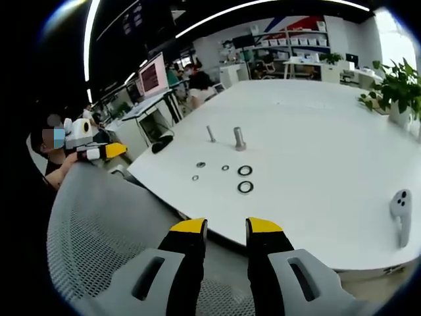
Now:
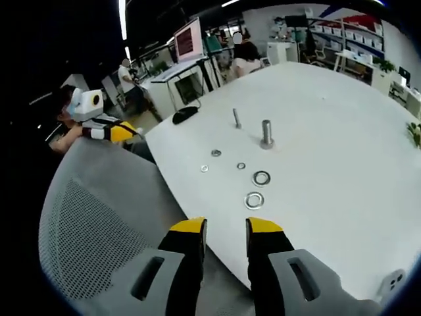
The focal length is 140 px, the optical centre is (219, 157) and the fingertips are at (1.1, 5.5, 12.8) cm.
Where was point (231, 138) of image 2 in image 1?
[209, 150]
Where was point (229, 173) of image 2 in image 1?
[217, 176]
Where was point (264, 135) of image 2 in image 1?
[237, 140]
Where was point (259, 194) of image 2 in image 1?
[247, 182]
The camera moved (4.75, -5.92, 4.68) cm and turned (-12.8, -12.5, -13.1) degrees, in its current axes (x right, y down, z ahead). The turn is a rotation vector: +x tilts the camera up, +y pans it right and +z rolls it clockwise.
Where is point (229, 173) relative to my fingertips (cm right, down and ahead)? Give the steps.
Match in image 1: (217, 176)
Lens distortion: small
Corrected for the turn = (217, 176) rotated by (12.8, 12.5, 13.1) degrees = (247, 147)
Shift in y = 147 − 173 = -26 px
Pixels from centre = 147 − 157 = -10 px
Depth = (focal length × move down − pixels from centre × move ahead) / shift = (140 × (-5.92) − (-10) × 4.68) / (-26) = (-828.8 − (-46.8)) / (-26) = -782 / (-26) = 30.1 cm
Right of the camera = (x − centre x) × depth / focal length = (229 − 219) × 30.1 / 140 = 2.1 cm
Down from the camera = (y − centre y) × depth / focal length = (173 − 157) × 30.1 / 140 = 3.4 cm
Offset = (right, down, depth) − fingertips = (2.1, 3.4, 30.1) − (1.1, 5.5, 12.8) = (1.0, -2.1, 17.3) cm
Between the fingers? no
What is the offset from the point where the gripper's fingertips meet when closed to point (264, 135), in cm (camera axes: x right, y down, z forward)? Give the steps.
Match in image 1: (237, 140)
Lens distortion: small
Corrected for the turn = (237, 140) rotated by (12.8, 12.5, 13.1) degrees = (279, 114)
Shift in y = 114 − 135 = -21 px
Pixels from centre = 114 − 157 = -43 px
Depth = (focal length × move down − pixels from centre × move ahead) / shift = (140 × (-5.92) − (-43) × 4.68) / (-21) = (-828.8 − (-201.24)) / (-21) = -627.56 / (-21) = 29.9 cm
Right of the camera ≈ 10.0 cm
Down from the camera ≈ -4.8 cm
Offset = (right, down, depth) − fingertips = (10.0, -4.8, 29.9) − (1.1, 5.5, 12.8) = (8.9, -10.3, 17.1) cm
Between the fingers? no
